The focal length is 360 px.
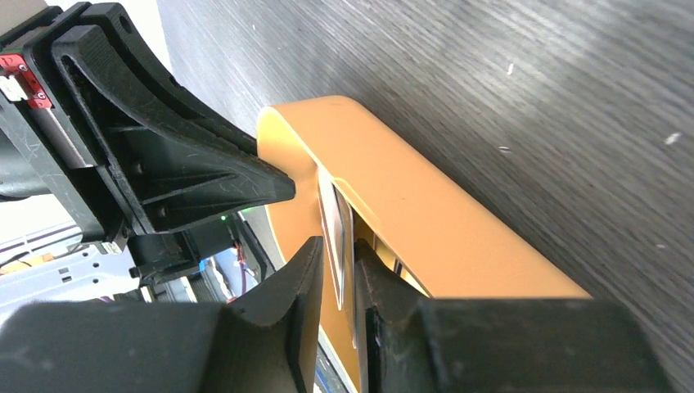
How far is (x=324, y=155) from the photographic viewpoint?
13.1 centimetres

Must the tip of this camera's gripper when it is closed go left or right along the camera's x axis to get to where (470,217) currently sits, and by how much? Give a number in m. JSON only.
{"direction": "right", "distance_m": 0.045}

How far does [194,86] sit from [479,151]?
419 mm

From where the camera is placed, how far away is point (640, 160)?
0.085 m

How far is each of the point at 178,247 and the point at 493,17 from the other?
45.4 cm

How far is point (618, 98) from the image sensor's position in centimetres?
8.4

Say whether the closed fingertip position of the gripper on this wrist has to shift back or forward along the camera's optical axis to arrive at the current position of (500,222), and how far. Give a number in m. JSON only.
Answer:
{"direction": "back", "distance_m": 0.034}

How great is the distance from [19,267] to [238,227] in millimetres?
496

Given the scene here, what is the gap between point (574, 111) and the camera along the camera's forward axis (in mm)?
93

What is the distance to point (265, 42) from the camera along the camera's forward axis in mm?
232

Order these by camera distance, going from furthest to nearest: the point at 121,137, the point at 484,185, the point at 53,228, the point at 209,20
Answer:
1. the point at 53,228
2. the point at 209,20
3. the point at 121,137
4. the point at 484,185

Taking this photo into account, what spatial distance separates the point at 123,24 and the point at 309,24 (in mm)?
86

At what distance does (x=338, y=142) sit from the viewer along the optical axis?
13.7cm

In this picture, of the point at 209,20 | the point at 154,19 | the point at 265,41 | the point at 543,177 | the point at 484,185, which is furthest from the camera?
the point at 154,19

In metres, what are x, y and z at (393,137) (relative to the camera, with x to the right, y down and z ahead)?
(0.020, -0.025, 0.143)

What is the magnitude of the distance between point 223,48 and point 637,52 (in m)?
0.301

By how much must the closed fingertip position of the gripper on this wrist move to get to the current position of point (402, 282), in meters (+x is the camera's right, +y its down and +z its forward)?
(0.019, 0.003, -0.056)

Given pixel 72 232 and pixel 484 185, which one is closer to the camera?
pixel 484 185

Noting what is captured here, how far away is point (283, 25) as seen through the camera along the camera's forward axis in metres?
0.205

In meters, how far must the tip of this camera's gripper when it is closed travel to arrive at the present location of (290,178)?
0.067

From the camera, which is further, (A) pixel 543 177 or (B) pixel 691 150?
(A) pixel 543 177

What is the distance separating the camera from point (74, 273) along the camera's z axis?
1.267 feet

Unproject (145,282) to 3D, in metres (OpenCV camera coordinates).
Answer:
(-0.245, 0.101, 0.437)

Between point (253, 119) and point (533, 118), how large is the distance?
0.248 meters

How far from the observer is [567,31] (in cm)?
8.8

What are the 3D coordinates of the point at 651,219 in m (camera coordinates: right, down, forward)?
(0.077, 0.005, 0.088)

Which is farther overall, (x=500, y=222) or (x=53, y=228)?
(x=53, y=228)
